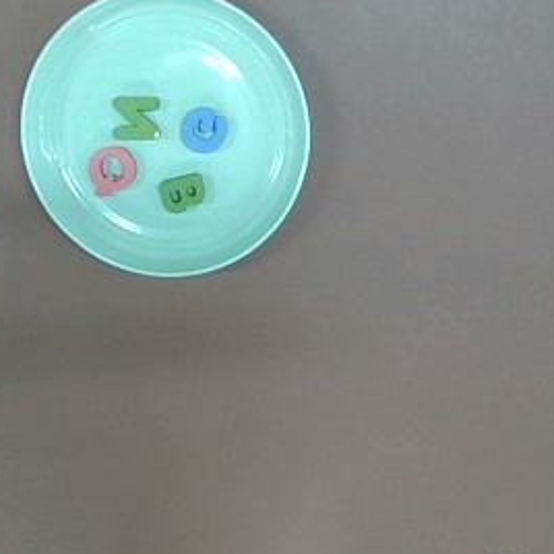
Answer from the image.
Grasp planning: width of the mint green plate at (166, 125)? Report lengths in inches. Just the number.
7.7
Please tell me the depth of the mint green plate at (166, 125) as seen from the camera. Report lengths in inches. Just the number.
22.4
